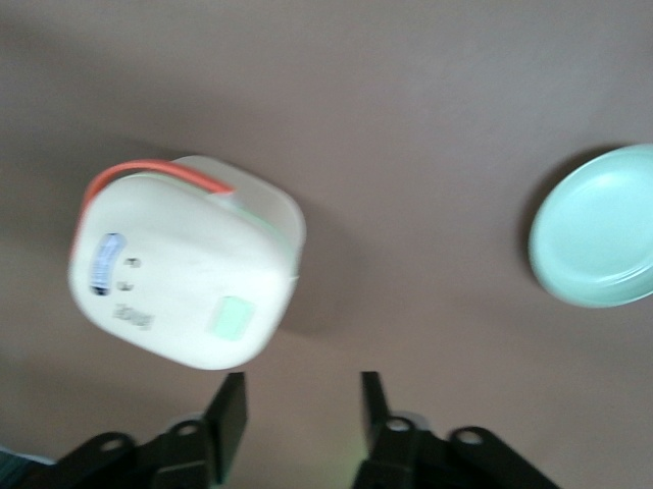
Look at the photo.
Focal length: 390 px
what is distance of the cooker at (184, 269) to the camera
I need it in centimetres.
About 32.8 centimeters
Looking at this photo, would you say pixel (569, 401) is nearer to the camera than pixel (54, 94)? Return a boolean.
False
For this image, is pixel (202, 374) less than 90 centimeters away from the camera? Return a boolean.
True
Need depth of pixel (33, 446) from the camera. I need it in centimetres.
About 68.3 centimeters
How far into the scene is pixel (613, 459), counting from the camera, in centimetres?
About 62.4 centimeters
